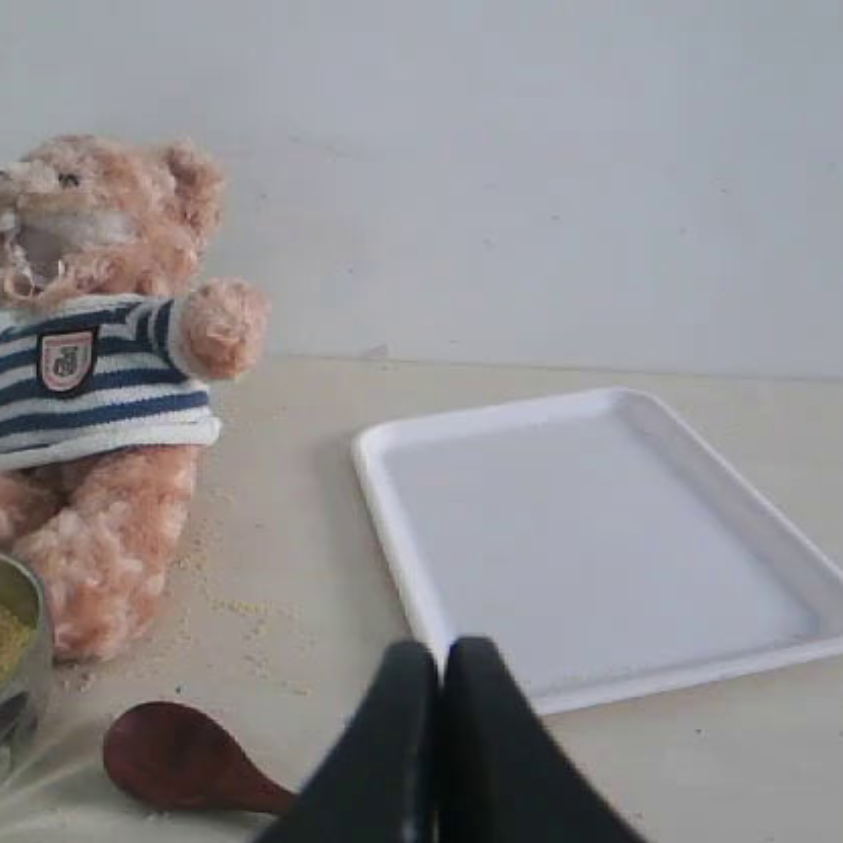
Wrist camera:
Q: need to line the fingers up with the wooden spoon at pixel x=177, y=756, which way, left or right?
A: Left
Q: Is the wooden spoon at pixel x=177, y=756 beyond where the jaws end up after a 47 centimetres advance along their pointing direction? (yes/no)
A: No
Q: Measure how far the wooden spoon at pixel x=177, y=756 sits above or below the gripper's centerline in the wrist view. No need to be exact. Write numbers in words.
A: Down: seventeen centimetres
